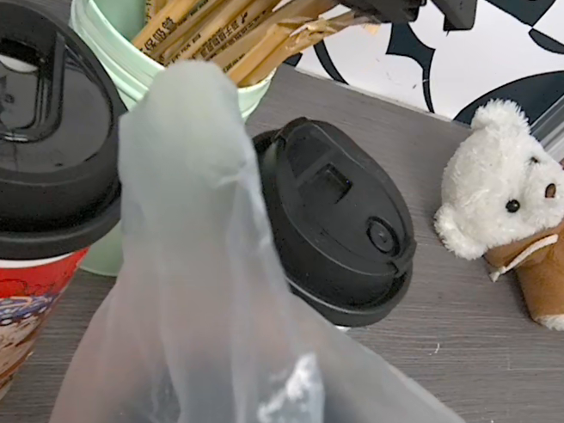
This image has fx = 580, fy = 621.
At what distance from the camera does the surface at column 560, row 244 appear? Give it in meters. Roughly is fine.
0.58 m
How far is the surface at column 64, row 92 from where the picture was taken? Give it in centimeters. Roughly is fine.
19 cm
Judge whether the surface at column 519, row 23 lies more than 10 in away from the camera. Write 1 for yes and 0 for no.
1
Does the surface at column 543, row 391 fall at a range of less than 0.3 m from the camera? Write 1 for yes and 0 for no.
0
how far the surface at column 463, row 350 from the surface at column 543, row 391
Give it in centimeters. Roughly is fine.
10 cm
